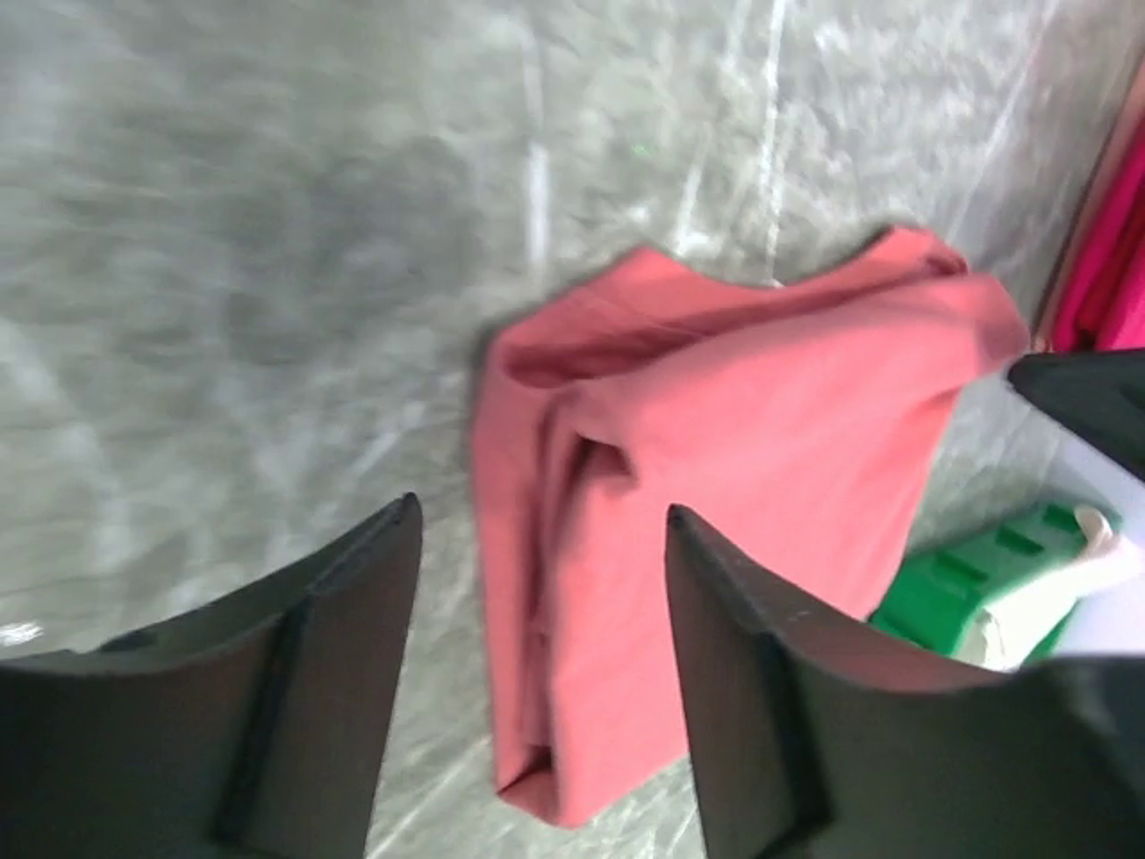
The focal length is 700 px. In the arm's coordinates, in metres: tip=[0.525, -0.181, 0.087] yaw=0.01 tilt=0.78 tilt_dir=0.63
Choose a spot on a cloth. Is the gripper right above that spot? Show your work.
Cloth: pixel (784, 412)
Going straight down, the gripper lands at: (400, 412)
Offset right in the image ≈ 0.110 m
Offset up in the image ≈ -0.012 m
Image right, in the arm's axes = (cos(yaw), sin(yaw)) = (cos(0.01), sin(0.01)) = (1.000, 0.010)
Image up, in the arm's axes = (-sin(yaw), cos(yaw)) = (-0.010, 1.000)
Move = offset right × image right + offset up × image up = 0.110 × (1.000, 0.010) + (-0.012) × (-0.010, 1.000) = (0.110, -0.011) m
Target = tip + move = (0.525, -0.181) + (0.110, -0.011) = (0.635, -0.192) m
Distance to move = √(0.110² + (-0.011)²) = 0.111 m
Lined up (within 0.02 m)? 0.111 ≥ 0.02, so no
